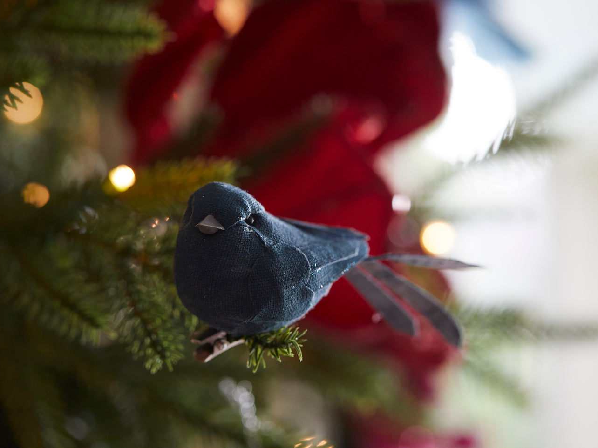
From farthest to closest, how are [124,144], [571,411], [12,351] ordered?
1. [571,411]
2. [124,144]
3. [12,351]

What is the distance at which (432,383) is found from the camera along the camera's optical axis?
1.81 ft

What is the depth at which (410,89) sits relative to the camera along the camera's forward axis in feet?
1.27

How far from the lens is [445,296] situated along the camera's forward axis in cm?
42

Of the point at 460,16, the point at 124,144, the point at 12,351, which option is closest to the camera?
the point at 12,351

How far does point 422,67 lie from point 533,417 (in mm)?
693

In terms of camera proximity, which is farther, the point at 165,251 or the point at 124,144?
the point at 124,144

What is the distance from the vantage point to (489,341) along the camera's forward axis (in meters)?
0.39

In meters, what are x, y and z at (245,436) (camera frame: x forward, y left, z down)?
(0.29, 0.04, 0.15)

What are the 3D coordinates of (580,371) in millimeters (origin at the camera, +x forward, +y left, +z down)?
(752, -495, 260)

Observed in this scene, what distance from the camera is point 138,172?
0.25 metres

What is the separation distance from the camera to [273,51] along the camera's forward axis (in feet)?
1.27

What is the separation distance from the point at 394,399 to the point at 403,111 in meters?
0.28

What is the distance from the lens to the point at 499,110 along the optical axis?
437 mm

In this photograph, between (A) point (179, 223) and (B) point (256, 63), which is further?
(B) point (256, 63)

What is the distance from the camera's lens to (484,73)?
0.43 m

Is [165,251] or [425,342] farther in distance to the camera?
[425,342]

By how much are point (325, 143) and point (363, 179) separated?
5 centimetres

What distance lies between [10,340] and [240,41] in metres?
0.33

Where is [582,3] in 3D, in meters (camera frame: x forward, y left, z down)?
(0.63, -0.42, -0.33)

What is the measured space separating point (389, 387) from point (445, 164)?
0.23m

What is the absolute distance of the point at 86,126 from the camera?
60 cm

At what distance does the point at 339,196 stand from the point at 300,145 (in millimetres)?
58
